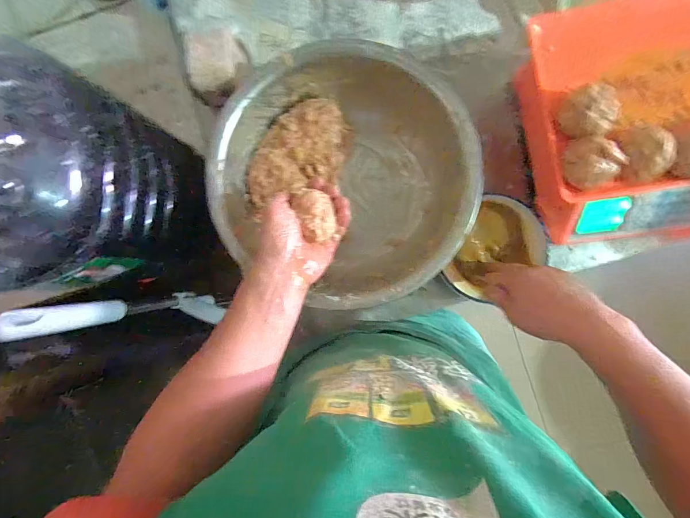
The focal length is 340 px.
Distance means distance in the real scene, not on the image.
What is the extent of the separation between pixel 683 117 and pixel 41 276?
2.369 feet

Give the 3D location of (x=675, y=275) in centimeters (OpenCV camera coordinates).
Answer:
(133.1, 6.6, 135.7)

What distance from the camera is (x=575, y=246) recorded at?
510 mm

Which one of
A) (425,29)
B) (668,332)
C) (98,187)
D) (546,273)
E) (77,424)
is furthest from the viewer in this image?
(668,332)

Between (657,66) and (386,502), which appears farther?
(657,66)

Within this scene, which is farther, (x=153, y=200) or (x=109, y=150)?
(x=153, y=200)

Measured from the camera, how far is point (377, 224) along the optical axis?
1.759ft

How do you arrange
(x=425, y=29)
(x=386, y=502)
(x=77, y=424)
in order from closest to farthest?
(x=386, y=502) < (x=425, y=29) < (x=77, y=424)

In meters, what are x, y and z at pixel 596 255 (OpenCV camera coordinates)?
(0.382, -0.005, 0.511)

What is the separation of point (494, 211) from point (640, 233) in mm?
211

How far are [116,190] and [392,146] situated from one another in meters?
0.384

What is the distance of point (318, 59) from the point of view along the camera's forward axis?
1.570 feet

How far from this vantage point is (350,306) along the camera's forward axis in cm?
43.5

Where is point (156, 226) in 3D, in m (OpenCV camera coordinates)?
(-0.241, -0.042, 0.431)

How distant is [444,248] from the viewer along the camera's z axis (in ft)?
1.430

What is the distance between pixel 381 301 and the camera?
0.433m

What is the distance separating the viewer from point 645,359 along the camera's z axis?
0.305 m

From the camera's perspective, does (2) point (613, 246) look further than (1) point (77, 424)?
No

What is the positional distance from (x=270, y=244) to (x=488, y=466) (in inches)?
10.15

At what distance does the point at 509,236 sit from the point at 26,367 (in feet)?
3.744

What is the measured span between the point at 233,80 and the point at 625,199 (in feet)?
1.858

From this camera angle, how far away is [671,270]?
1369mm

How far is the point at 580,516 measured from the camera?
0.570ft
